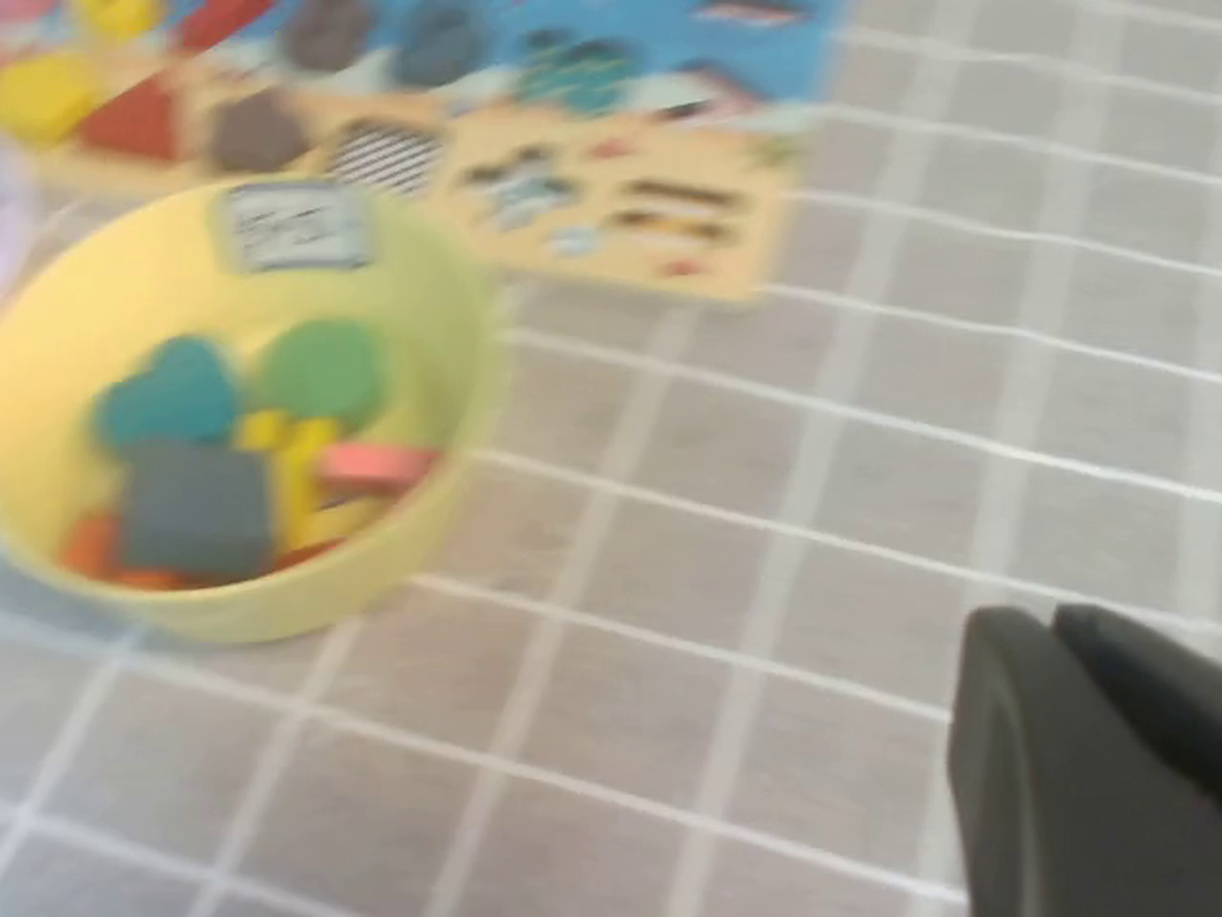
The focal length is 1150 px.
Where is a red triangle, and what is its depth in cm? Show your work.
Pixel: (138, 123)
Edges: (84, 119), (176, 119)
Apparent size = 176 - 84 = 92 px
Actual size: about 2.9 cm
Depth = focal length * actual size / apparent size = 1150 * 2.9 / 92 = 36.2 cm
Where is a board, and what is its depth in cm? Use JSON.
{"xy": [617, 142], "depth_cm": 36.0}
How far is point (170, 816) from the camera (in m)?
0.254
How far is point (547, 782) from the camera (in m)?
0.255
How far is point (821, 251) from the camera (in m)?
0.338
